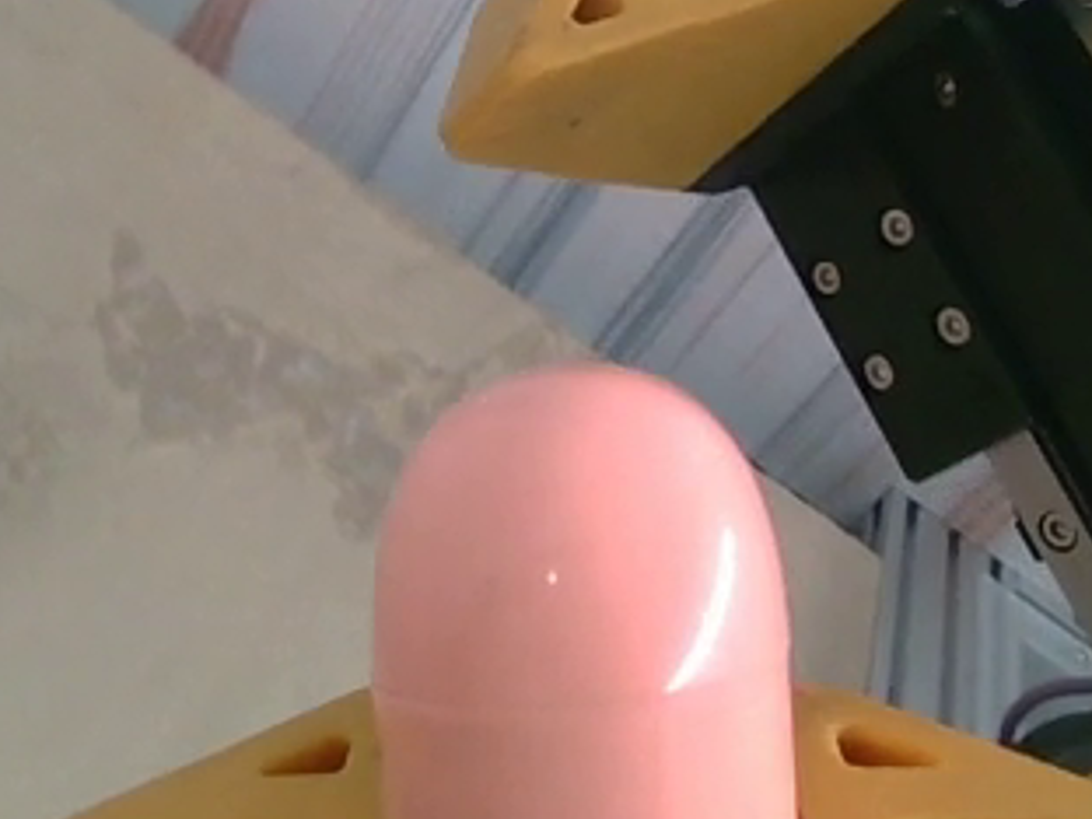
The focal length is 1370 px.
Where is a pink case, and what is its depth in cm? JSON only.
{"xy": [579, 614], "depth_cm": 6.0}
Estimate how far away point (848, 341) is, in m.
0.199
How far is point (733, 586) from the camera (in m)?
0.064
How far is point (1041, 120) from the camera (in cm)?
17.9
